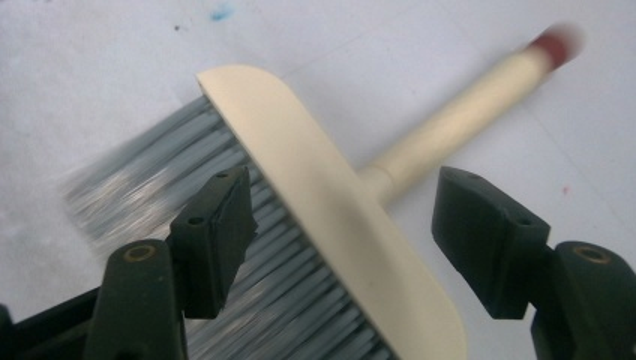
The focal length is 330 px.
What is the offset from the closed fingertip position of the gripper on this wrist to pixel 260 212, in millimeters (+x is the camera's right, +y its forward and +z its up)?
(-33, 24, -7)

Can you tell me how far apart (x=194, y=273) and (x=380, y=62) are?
0.15 m

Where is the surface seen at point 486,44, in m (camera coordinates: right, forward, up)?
(0.103, 0.197, 0.082)

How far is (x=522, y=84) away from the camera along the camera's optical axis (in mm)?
185

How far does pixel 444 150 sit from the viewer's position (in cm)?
17.0

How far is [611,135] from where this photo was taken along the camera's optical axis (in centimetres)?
19.8

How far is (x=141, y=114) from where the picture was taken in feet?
0.48

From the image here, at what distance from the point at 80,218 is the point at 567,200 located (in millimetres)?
242

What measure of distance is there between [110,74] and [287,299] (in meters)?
0.13

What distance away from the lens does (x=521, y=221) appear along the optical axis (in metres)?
0.07

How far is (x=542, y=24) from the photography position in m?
0.21

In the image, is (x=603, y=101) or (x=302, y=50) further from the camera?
(x=603, y=101)

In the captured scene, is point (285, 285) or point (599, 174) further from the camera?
point (599, 174)

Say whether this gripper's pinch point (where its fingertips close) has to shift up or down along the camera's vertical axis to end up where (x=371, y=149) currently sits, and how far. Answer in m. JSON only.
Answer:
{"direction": "up", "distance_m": 0.022}

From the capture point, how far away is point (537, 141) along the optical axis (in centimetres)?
18.6

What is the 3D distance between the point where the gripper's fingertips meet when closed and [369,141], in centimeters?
6.2

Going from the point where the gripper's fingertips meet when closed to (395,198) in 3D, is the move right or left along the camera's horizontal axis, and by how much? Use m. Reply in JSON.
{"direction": "right", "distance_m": 0.029}

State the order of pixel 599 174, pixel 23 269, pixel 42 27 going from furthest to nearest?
pixel 599 174 > pixel 42 27 > pixel 23 269

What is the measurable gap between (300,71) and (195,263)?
0.12m

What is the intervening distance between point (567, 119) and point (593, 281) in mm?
179

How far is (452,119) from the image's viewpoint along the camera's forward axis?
0.575 ft

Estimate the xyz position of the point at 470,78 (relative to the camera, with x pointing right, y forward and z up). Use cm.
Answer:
(8.9, 18.8, 5.9)

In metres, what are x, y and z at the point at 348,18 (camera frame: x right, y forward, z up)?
(0.018, 0.182, 0.090)

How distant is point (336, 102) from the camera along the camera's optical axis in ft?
0.55

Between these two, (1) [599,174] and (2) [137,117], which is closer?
(2) [137,117]

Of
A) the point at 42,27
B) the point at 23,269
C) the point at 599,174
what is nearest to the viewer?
the point at 23,269

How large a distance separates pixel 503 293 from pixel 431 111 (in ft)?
0.41
